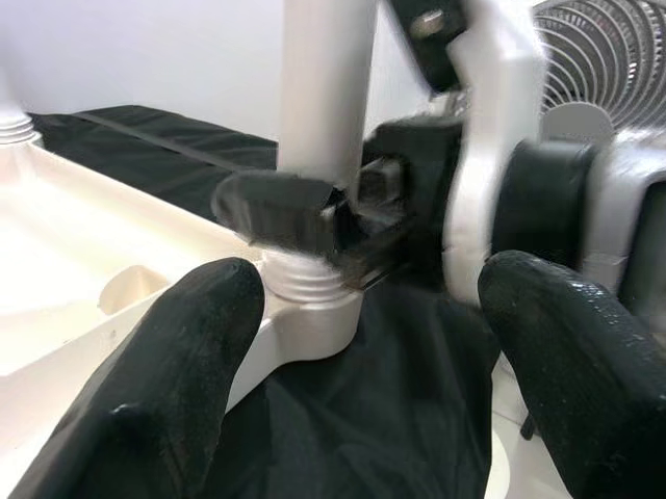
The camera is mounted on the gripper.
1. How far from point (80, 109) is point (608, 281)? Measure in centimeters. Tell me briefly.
Between point (608, 281) and point (80, 109), the distance is 51.7 centimetres.
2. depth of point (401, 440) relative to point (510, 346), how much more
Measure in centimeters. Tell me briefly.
The camera's distance to point (401, 440) is greater than its distance to point (510, 346) by 8.5 centimetres.
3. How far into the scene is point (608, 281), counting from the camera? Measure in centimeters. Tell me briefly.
In camera coordinates, point (608, 281) has a depth of 10.1 centimetres.
